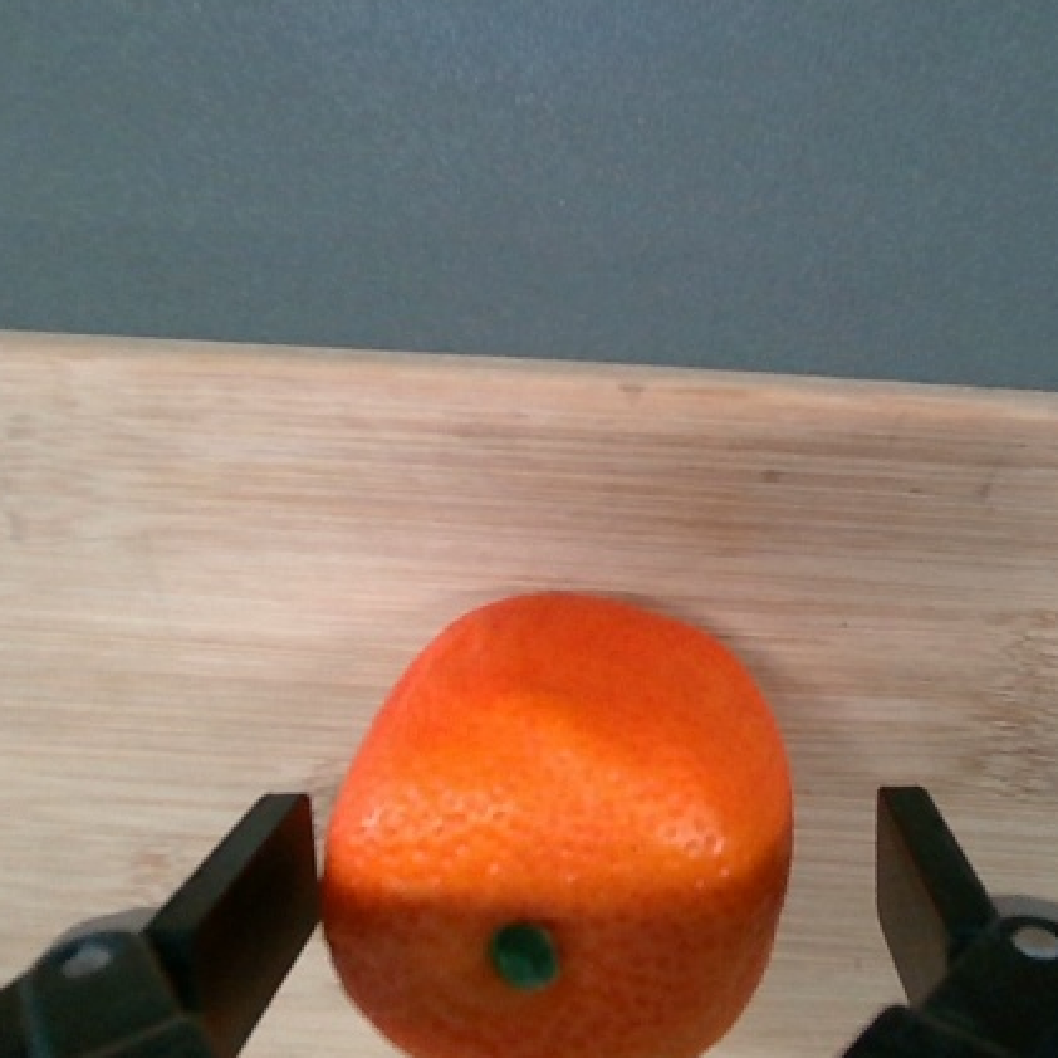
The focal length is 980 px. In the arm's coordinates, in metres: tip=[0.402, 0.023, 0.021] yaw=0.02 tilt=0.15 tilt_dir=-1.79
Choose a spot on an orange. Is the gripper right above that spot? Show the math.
Orange: pixel (564, 828)
Spot straight below the gripper: (599, 853)
Gap right in the image ~ 0.000 m
Gap up in the image ~ 0.028 m
Image right, in the arm's axes = (cos(yaw), sin(yaw)) = (cos(0.02), sin(0.02)) = (1.000, 0.020)
Image up, in the arm's axes = (-sin(yaw), cos(yaw)) = (-0.020, 1.000)
Move = gap right * image right + gap up * image up = 0.000 * (1.000, 0.020) + 0.028 * (-0.020, 1.000) = (-0.001, 0.028) m
Target = tip + move = (0.402, 0.023) + (-0.001, 0.028) = (0.401, 0.051) m
Length of the move = sqrt((-0.001)**2 + 0.028**2) = 0.028 m
Lined up (within 0.02 m)? 0.028 >= 0.02, so no
